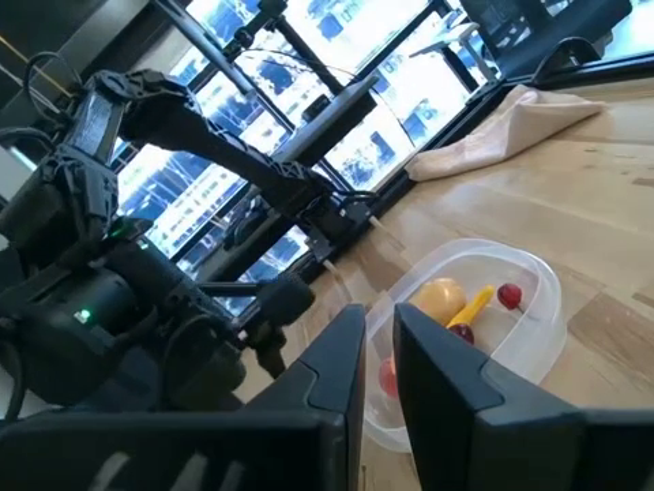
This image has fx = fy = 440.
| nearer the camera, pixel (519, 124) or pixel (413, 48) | pixel (519, 124) |
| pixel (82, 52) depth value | 307 cm |
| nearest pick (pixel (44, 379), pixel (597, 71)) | pixel (44, 379) |
